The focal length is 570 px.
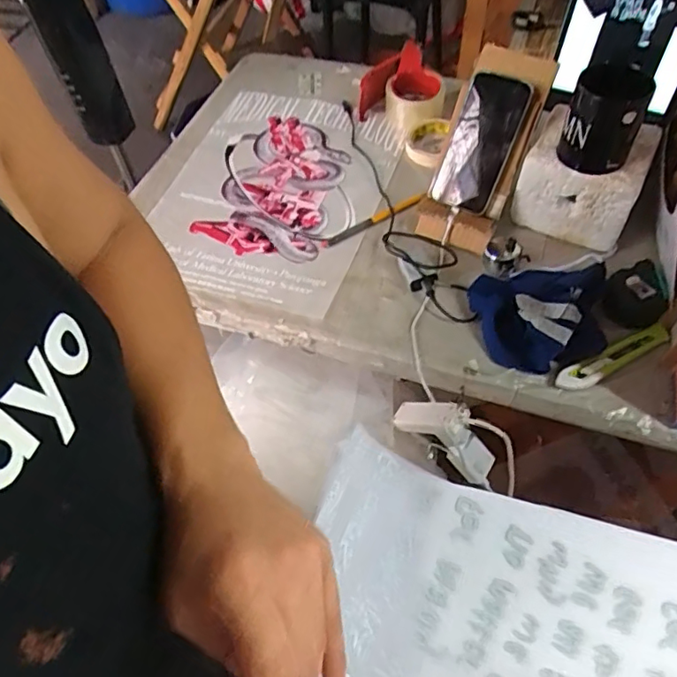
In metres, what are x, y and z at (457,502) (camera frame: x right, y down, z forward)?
(0.092, 0.126, 0.436)

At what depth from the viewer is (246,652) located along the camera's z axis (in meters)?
0.239

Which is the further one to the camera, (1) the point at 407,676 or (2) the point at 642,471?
(2) the point at 642,471

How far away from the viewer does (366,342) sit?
69.3 cm

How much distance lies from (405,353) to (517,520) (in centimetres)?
28.1

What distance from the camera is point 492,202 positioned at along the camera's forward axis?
2.486ft

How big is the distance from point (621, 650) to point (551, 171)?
1.783 ft

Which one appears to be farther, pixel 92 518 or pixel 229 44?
pixel 229 44

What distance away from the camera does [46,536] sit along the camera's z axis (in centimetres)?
22.4

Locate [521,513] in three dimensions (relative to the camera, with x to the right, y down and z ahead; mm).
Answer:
(139, 133, 431)

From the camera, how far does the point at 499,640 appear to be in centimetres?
38.4

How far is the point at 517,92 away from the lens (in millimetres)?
709

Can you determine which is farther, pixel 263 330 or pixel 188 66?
pixel 188 66

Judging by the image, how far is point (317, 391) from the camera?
2.787 feet

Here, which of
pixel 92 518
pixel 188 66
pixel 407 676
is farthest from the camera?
pixel 188 66

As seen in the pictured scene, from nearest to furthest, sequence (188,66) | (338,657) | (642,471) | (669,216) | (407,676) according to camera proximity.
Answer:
(338,657), (407,676), (669,216), (642,471), (188,66)

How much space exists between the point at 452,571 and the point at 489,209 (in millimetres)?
507

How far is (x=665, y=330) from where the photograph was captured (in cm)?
65.9

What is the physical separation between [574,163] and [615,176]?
50mm

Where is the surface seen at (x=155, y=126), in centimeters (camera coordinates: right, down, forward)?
(-77.4, -89.7, 240.1)

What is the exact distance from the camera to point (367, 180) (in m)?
0.890

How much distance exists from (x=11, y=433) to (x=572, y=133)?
66.5 cm

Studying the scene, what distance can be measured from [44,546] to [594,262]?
2.181 ft
